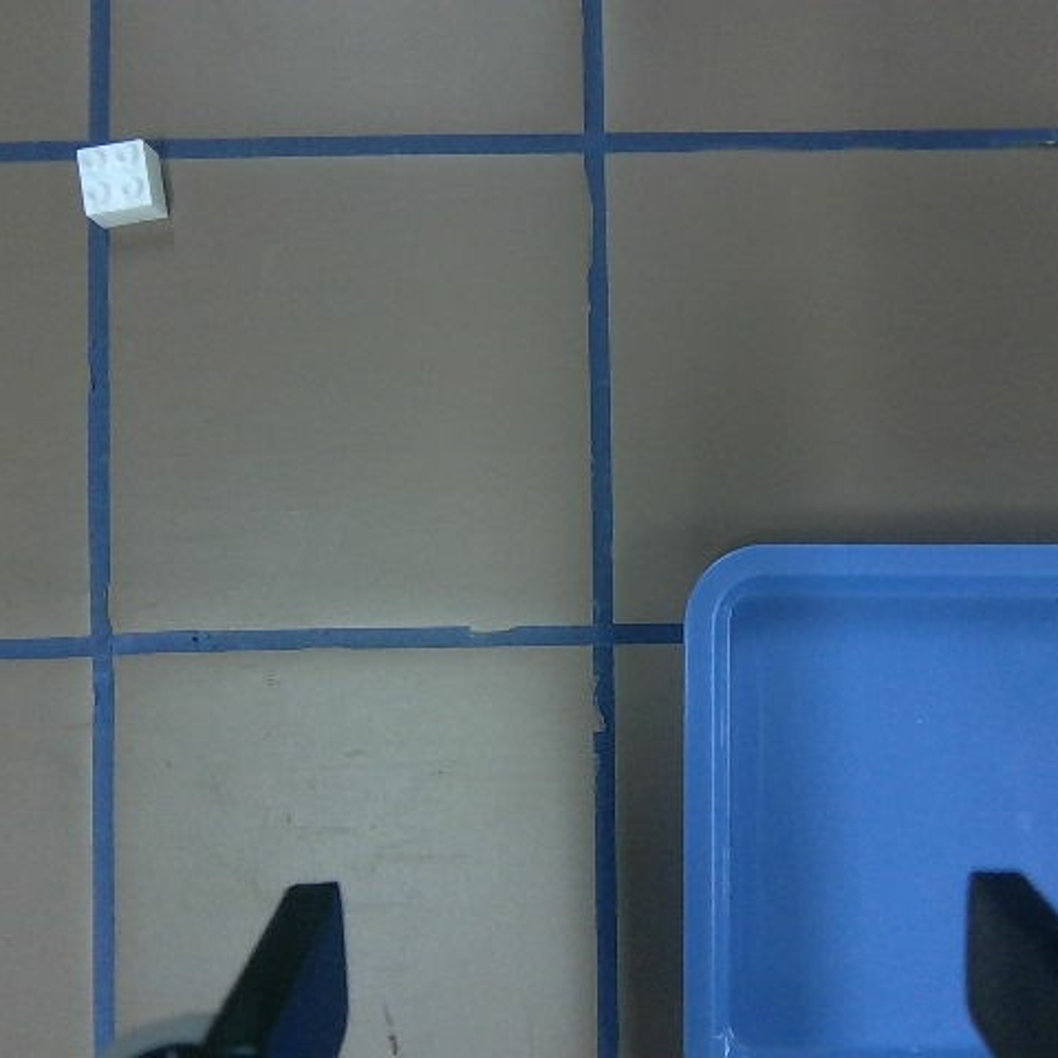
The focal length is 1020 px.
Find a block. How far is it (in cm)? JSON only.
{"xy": [124, 192], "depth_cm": 47.0}
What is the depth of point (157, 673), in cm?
48.6
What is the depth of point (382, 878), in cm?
48.5
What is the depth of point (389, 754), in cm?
48.6
